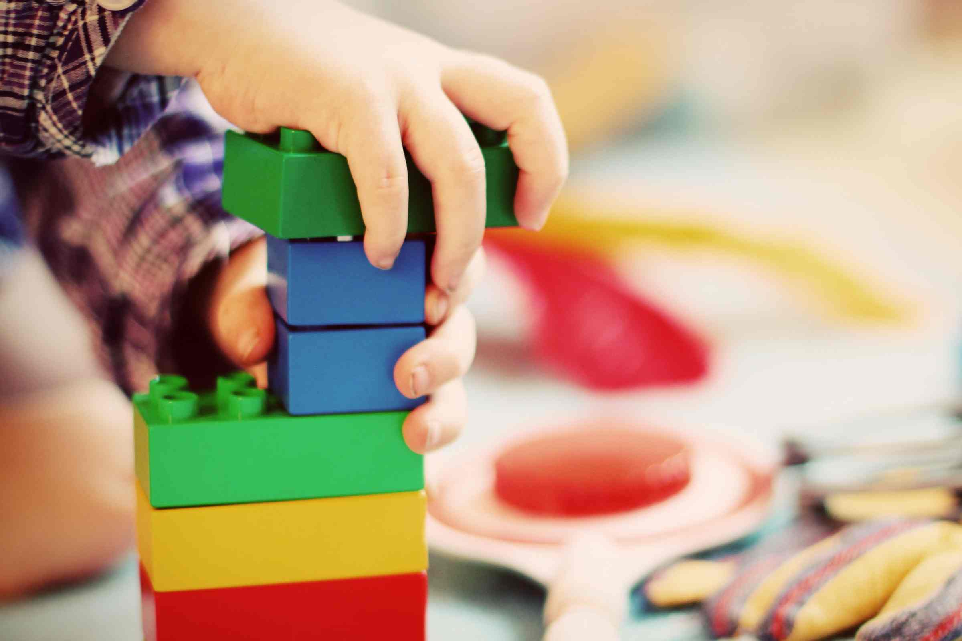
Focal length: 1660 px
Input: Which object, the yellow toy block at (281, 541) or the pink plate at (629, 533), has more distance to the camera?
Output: pink plate
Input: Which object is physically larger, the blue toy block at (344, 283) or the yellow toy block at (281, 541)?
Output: yellow toy block
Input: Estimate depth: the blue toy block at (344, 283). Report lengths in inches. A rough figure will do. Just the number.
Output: 15
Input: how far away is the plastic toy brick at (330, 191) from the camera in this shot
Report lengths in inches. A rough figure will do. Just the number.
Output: 15
